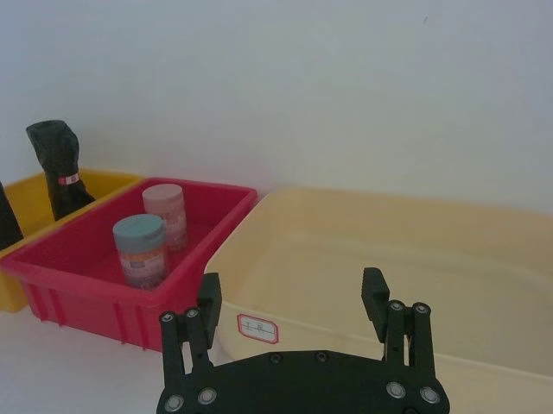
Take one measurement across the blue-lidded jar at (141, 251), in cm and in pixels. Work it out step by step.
Real size ~ 4.5 cm
Endpoints: (119, 256), (164, 248)
Size in the image = sqrt((164 - 119)**2 + (256 - 248)**2) = 46 px
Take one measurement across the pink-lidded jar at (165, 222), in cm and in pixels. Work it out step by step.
Real size ~ 8.5 cm
Endpoints: (161, 185), (169, 250)
Size in the image = sqrt((169 - 161)**2 + (250 - 185)**2) = 65 px
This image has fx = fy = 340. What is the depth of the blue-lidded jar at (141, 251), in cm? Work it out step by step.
Distance = focal length * real size / size in the image = 340 * 4.5 / 46 = 33.3 cm
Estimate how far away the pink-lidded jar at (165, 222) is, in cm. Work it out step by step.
Distance = focal length * real size / size in the image = 340 * 8.5 / 65 = 44.5 cm
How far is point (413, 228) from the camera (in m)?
0.437
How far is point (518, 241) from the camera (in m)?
0.396
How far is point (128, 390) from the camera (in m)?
0.280
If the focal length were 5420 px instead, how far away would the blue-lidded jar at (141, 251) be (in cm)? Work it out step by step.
Distance = focal length * real size / size in the image = 5420 * 4.5 / 46 = 530.2 cm
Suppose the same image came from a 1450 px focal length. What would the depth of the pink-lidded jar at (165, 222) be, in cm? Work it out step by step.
Distance = focal length * real size / size in the image = 1450 * 8.5 / 65 = 189.6 cm
